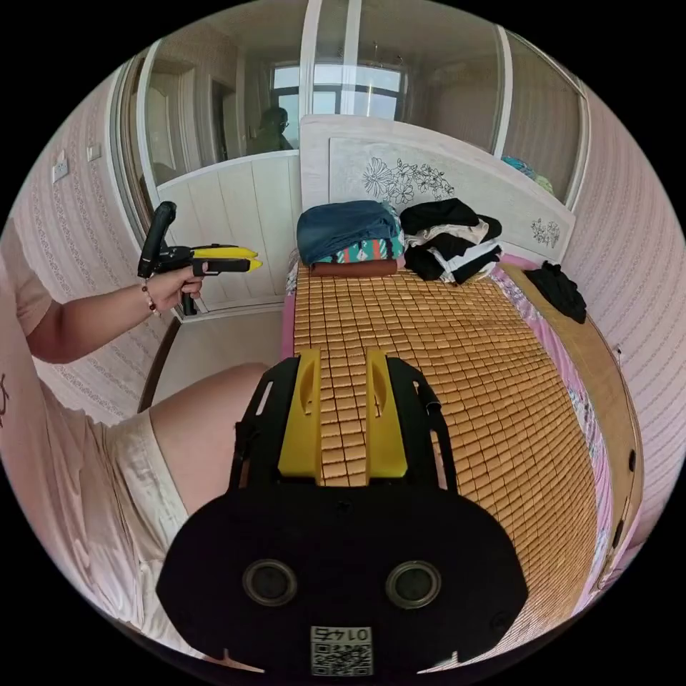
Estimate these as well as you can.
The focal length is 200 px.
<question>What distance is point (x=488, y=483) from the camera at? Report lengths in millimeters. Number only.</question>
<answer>298</answer>
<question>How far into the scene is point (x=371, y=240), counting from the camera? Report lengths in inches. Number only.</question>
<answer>21.9</answer>
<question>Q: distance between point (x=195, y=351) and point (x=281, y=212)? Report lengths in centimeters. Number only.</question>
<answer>104.0</answer>
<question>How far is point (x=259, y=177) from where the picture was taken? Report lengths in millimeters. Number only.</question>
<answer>660</answer>
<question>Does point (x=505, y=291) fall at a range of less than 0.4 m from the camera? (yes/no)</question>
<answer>no</answer>
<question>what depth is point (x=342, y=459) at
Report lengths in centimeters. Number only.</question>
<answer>33.4</answer>
